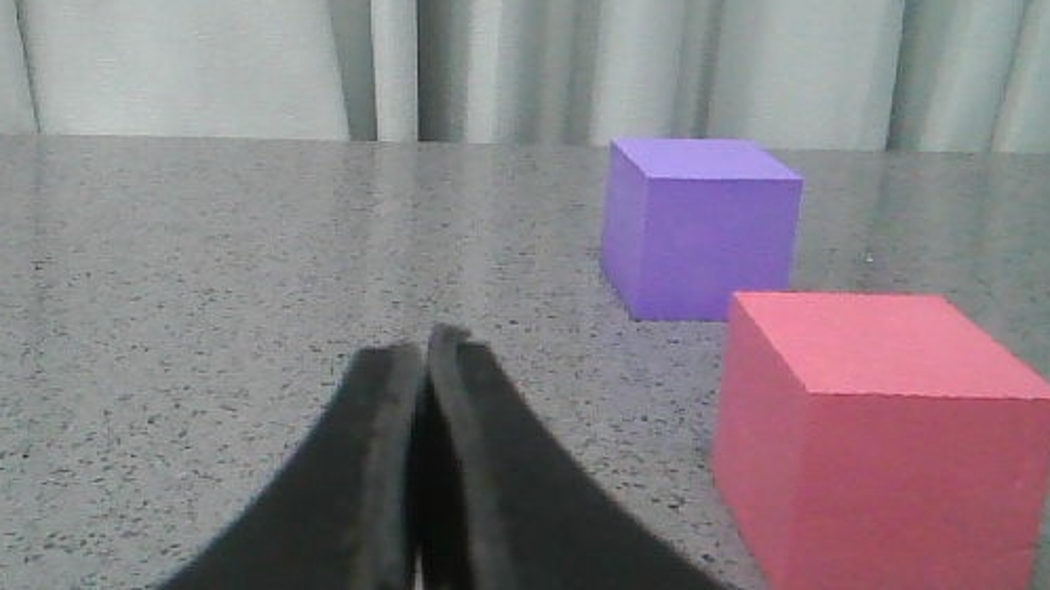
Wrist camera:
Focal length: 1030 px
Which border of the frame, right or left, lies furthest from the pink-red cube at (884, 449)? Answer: Left
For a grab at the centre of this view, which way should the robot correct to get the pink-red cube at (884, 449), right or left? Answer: Right
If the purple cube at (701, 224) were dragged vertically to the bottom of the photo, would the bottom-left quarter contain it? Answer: No
